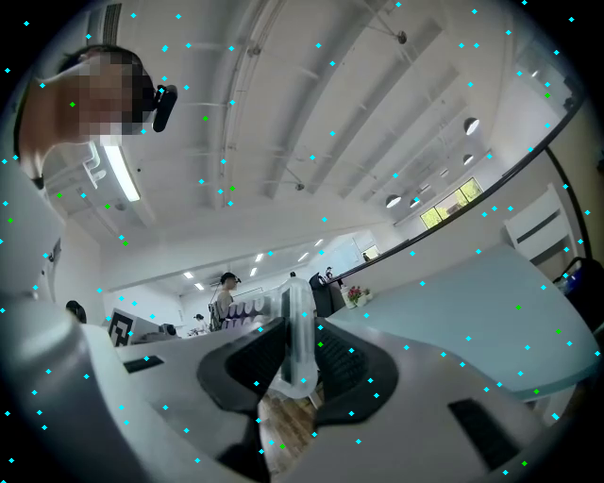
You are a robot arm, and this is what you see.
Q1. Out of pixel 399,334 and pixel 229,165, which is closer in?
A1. pixel 399,334

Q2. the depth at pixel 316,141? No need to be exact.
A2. 2.7 m

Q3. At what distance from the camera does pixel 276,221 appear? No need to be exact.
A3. 3.3 m

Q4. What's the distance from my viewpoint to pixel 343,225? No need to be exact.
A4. 4.4 m

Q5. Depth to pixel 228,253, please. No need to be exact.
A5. 2.6 m

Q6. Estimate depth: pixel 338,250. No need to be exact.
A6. 5.7 m

